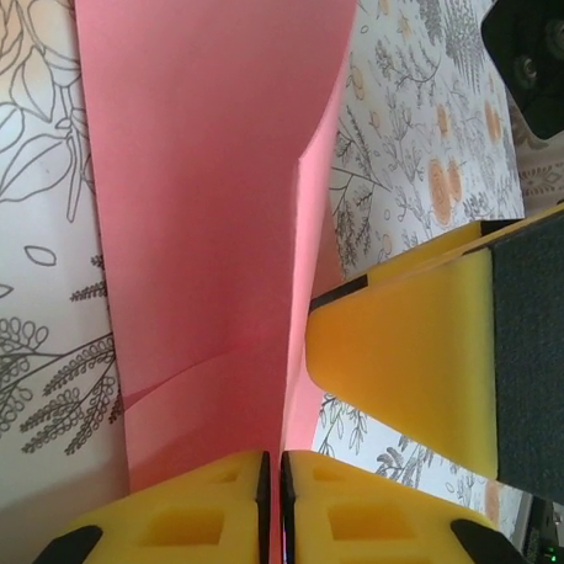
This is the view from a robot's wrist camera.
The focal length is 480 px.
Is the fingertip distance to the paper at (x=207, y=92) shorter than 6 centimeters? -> nope
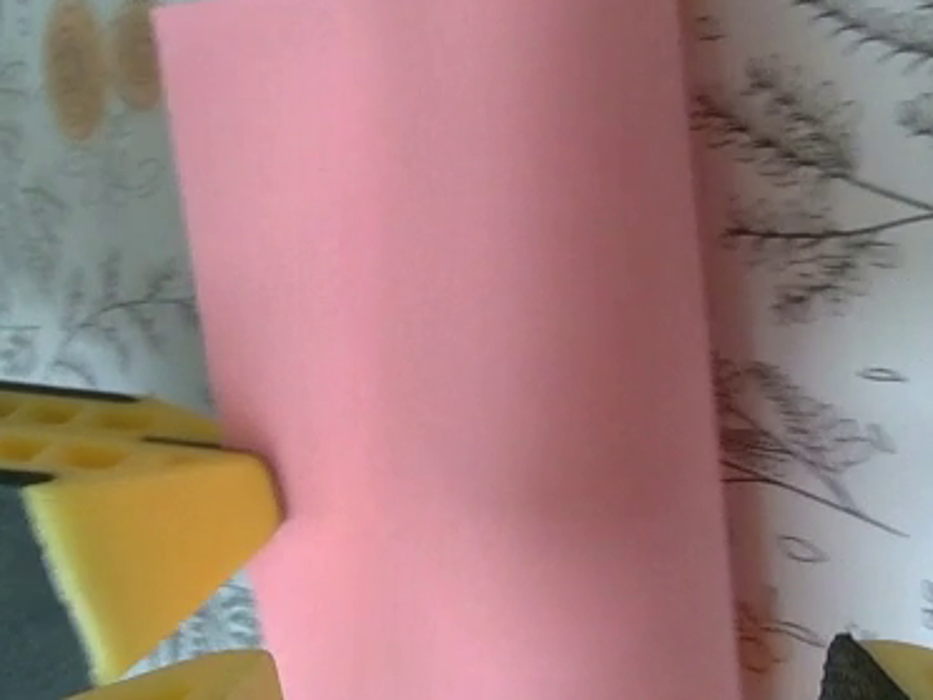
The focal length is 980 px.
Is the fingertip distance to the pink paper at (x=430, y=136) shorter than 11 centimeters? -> yep
